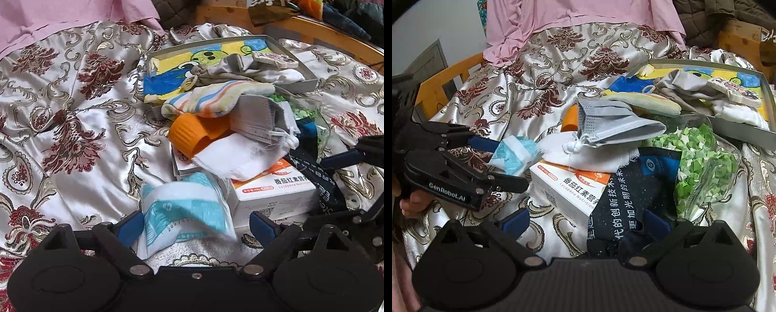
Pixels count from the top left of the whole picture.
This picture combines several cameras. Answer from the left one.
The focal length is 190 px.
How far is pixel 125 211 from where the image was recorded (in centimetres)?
19.6

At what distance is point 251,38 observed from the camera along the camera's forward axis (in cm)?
49.1

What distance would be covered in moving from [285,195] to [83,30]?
76.2 centimetres

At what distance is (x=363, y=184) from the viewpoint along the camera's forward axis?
214mm

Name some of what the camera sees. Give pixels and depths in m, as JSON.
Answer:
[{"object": "teal-and-white packet", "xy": [184, 212], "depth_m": 0.136}, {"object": "grey tray", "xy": [309, 76], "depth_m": 0.363}, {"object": "white-and-orange box", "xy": [270, 193], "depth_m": 0.167}]

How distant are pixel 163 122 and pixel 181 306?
0.335 metres

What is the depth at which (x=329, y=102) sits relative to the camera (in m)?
0.372

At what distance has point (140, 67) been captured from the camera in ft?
1.672

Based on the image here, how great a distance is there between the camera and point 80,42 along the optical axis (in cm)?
47.5

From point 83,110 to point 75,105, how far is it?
4.3 centimetres

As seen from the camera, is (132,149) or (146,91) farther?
(146,91)

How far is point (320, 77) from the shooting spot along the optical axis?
0.397 metres

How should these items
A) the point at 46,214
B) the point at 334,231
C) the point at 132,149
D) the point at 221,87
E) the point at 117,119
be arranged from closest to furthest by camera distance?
1. the point at 334,231
2. the point at 46,214
3. the point at 221,87
4. the point at 132,149
5. the point at 117,119

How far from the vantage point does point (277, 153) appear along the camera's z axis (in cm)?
20.1

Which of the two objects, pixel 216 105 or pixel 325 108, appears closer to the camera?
pixel 216 105

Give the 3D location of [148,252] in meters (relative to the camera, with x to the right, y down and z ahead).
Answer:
(-0.035, 0.075, 0.137)

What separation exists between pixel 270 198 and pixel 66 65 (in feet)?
1.941

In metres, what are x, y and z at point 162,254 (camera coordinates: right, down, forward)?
(-0.027, 0.088, 0.158)
